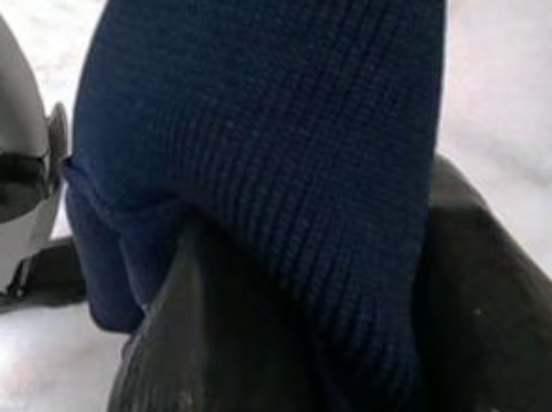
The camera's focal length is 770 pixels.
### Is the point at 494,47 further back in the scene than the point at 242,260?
yes

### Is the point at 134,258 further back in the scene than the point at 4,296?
no

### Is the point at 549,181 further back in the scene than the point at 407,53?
yes

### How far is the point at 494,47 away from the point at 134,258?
About 886 mm apart.

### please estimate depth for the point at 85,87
About 82 mm from the camera.

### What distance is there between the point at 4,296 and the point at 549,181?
Roughly 607 mm.

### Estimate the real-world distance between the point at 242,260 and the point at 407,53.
Around 23 mm, point to point.

